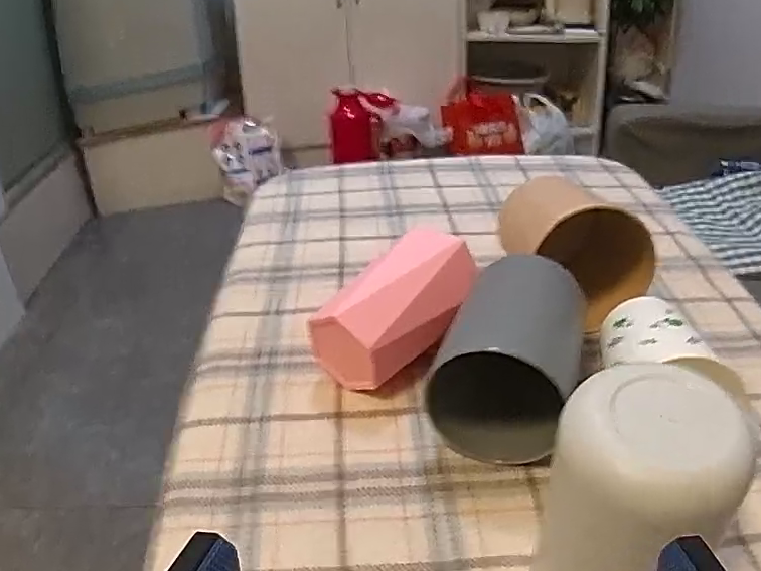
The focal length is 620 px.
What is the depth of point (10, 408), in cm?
108.0
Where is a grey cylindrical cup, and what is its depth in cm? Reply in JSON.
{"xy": [505, 389], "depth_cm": 33.5}
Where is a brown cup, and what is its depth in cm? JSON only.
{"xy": [556, 221], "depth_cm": 34.5}
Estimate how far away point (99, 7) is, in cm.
137.9
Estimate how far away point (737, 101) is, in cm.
161.2
